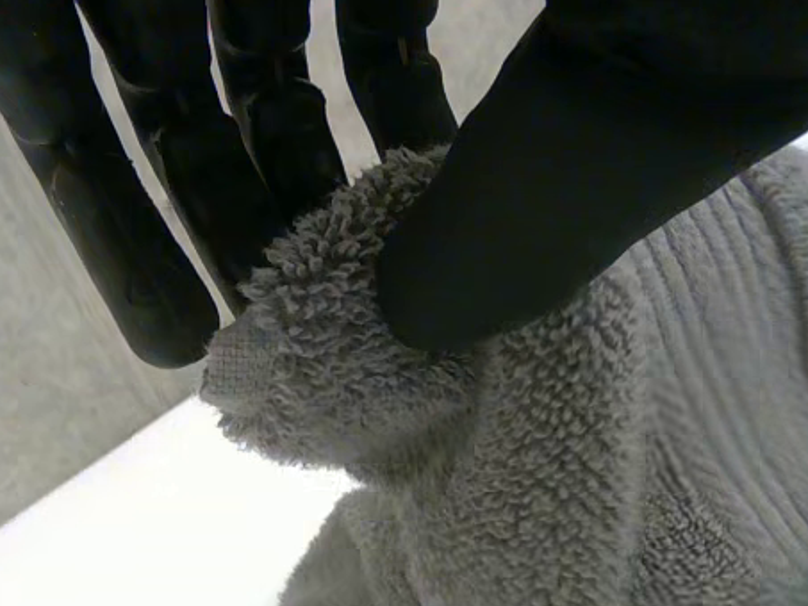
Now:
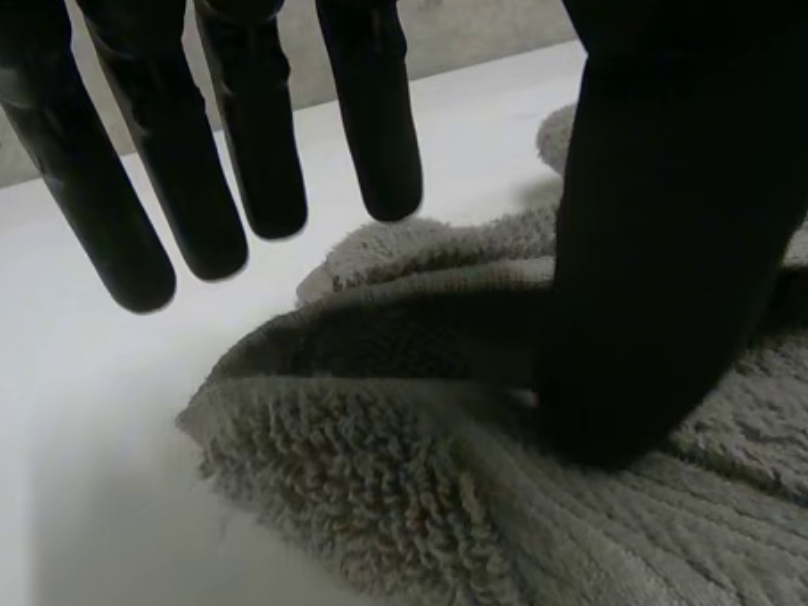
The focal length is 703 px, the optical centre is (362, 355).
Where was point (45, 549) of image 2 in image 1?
out of view
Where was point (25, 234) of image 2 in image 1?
out of view
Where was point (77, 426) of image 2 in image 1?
out of view
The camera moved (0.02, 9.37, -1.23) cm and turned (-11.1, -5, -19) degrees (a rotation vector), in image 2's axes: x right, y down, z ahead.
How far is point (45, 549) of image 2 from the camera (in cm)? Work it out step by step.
Same point in image 1: out of view, so can't triangulate
Estimated depth ≈ 26.6 cm
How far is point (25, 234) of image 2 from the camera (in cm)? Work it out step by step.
Same point in image 1: out of view, so can't triangulate
Estimated depth ≈ 49.7 cm
